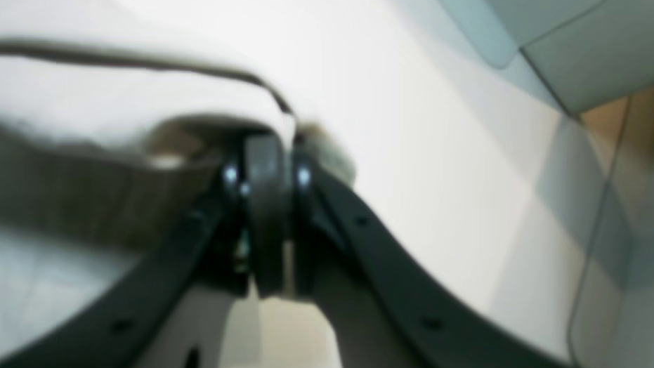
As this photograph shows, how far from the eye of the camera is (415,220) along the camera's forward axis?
303 millimetres

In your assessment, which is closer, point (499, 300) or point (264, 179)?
point (264, 179)

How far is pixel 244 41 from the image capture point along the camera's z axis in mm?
252

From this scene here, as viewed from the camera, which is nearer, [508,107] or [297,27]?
[297,27]

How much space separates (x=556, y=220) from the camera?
0.393 metres

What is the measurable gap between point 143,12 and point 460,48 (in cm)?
27.3

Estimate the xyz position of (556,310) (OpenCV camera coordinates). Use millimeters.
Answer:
(203, 113, 366)

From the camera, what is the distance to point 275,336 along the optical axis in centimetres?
22.2

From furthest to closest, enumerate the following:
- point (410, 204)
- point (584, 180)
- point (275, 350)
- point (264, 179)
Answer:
1. point (584, 180)
2. point (410, 204)
3. point (275, 350)
4. point (264, 179)

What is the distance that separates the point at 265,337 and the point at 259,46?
0.610ft

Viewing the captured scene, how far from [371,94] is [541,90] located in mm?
223

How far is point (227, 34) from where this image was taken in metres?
0.246

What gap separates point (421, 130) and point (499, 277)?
14.0 centimetres

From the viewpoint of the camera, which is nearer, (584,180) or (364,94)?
(364,94)

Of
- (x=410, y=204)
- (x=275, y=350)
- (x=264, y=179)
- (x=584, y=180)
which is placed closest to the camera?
(x=264, y=179)

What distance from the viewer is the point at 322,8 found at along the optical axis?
0.294 meters

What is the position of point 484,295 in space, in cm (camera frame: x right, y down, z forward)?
(12.5, 9.0, 32.3)

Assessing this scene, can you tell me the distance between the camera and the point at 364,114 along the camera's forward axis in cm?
29.4

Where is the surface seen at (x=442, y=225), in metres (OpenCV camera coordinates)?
(0.089, 0.033, 0.317)

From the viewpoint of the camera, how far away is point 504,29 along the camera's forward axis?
0.410m

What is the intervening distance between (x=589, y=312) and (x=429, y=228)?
0.202m

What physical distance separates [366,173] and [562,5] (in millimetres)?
252

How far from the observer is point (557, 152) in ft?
1.361
